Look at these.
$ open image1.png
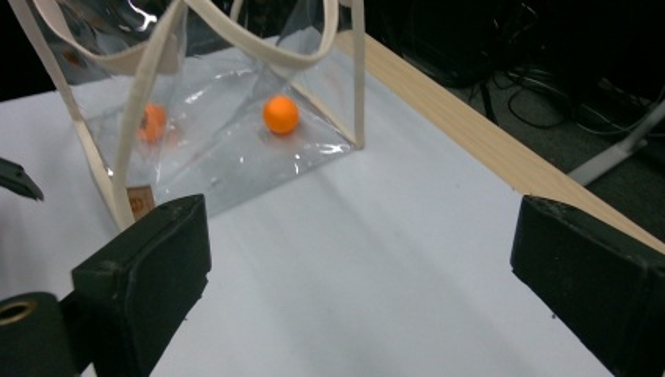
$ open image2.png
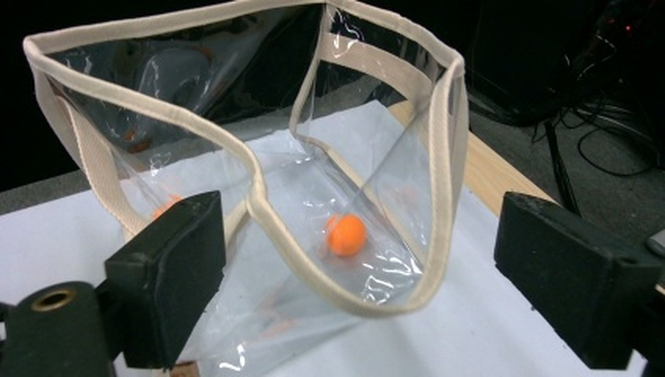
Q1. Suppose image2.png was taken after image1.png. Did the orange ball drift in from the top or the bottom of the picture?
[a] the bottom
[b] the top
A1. [b]

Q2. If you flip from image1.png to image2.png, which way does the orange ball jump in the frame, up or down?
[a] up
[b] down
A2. [b]

